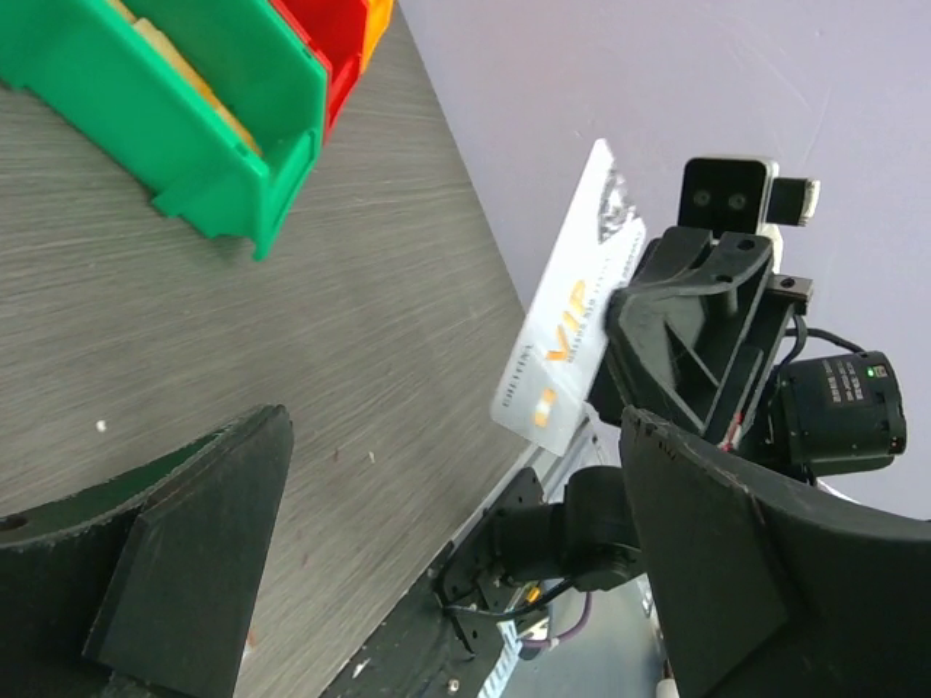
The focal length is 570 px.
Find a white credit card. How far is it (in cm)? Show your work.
Position in the image: (557, 355)
Endpoints: (525, 438), (625, 185)
Span in the image = √((625 − 525)² + (438 − 185)²) = 272 px
Actual span ≈ 8.3 cm
Depth = focal length × actual span / span in the image = 570 × 8.3 / 272 = 17.4 cm
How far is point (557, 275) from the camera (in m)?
0.161
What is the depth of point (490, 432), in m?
0.568
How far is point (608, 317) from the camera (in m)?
0.186
